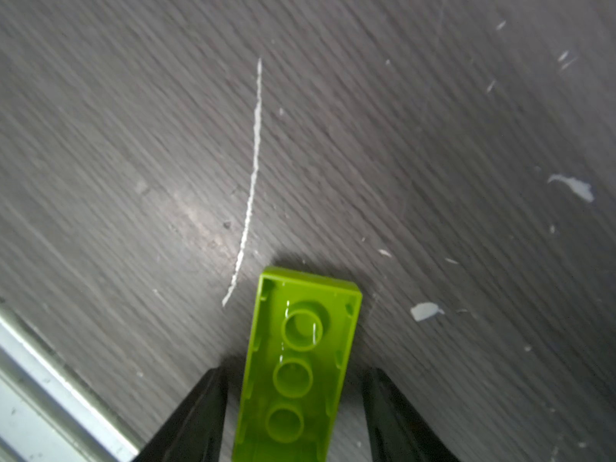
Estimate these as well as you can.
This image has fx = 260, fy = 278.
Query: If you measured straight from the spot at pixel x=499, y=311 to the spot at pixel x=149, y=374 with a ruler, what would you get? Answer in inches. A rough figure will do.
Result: Close to 5 inches.
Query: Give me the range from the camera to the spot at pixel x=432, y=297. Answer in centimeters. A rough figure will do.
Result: 9 centimeters from the camera.
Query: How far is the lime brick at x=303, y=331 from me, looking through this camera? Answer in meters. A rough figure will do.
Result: It's roughly 0.08 meters from the lens.
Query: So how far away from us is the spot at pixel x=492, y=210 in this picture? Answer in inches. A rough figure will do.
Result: 3 inches or so.
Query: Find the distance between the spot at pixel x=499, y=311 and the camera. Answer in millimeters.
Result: That's 91 millimeters.
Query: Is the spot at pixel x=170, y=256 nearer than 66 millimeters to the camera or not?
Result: no
